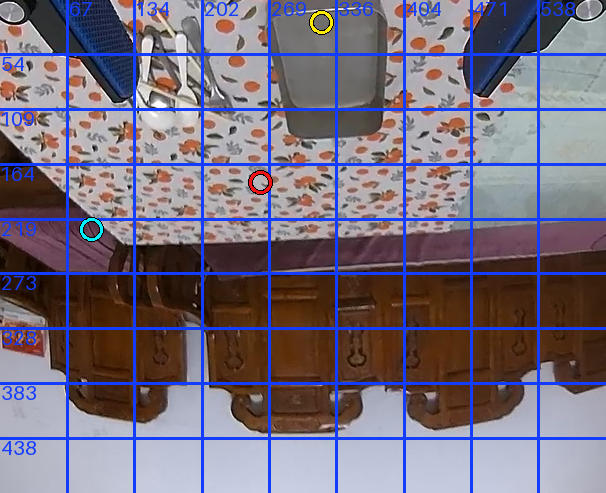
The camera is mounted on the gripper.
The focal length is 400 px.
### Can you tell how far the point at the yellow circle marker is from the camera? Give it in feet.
Approx. 1.3 ft.

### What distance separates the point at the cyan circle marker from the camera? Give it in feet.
Approx. 3.6 ft.

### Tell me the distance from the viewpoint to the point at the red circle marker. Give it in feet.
Approx. 2.4 ft.

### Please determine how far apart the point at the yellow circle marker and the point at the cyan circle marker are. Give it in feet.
Approx. 3.3 ft.

